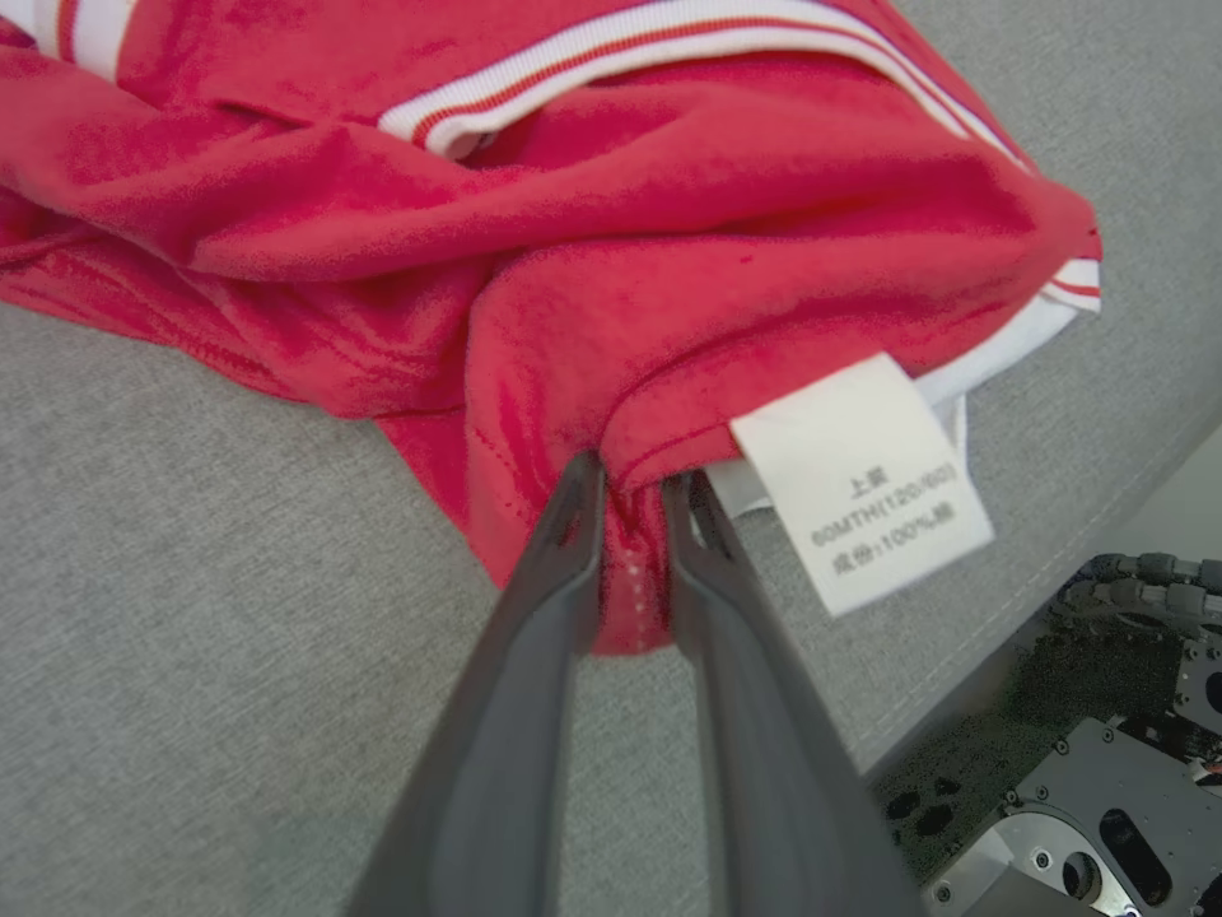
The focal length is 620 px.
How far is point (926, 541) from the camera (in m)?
0.086
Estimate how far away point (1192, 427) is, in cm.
20.6
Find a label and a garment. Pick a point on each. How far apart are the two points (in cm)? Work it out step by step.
Label: at (862, 483), depth ≈ 8.8 cm
Garment: at (693, 256), depth ≈ 10.4 cm
Difference across the image ≈ 4.3 cm
Depth difference = 10.4 − 8.8 = 1.6 cm
Total distance = √(difference across the image² + depth difference²) = √(4.3² + 1.6²) = 4.6 cm
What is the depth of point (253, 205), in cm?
11.9
